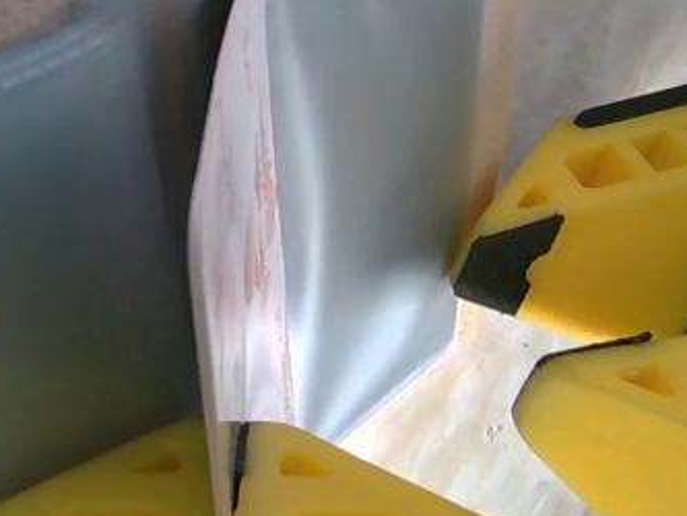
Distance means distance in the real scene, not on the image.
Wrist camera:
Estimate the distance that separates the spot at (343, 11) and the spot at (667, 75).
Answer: approximately 177 mm
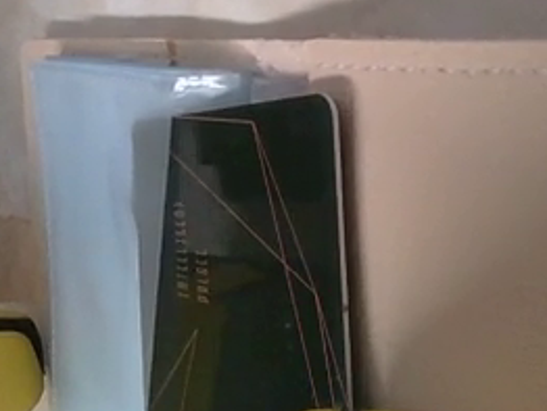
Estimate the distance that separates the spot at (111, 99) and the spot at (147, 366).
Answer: approximately 46 mm
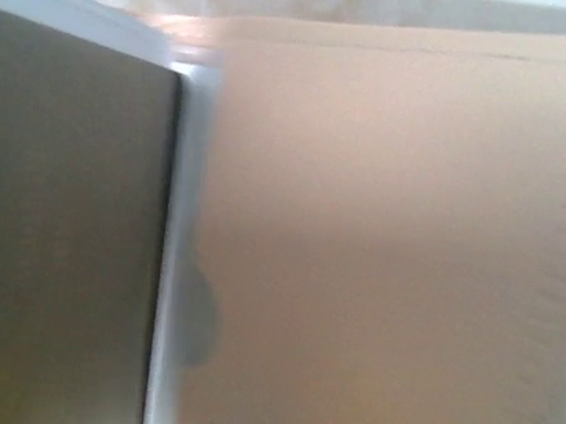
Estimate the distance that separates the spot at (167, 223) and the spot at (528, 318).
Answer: approximately 73 mm
